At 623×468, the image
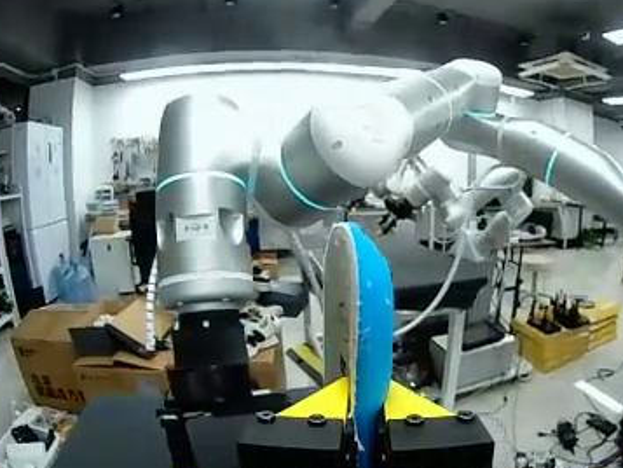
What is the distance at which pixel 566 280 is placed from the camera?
3.478m

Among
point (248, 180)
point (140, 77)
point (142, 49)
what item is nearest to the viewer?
point (248, 180)

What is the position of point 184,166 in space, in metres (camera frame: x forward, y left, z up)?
(0.342, 0.125, 0.065)

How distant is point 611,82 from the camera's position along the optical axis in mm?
3885

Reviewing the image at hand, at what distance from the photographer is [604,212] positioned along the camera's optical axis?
44.8 centimetres

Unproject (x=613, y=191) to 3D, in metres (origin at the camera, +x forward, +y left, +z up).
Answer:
(0.426, -0.459, 0.073)

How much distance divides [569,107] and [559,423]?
222.73 inches

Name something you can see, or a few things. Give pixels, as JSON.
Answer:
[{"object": "insole", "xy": [360, 344]}]

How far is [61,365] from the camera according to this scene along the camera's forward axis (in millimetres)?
1296

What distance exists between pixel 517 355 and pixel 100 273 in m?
3.829

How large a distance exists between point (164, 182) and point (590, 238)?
21.935ft

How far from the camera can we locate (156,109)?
4416 mm

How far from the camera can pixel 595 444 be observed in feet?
3.657

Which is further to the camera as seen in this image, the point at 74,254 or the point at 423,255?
the point at 74,254

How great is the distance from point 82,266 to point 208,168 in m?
3.771

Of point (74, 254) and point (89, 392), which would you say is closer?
point (89, 392)

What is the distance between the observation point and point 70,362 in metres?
1.293

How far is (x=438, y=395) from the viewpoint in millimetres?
1634
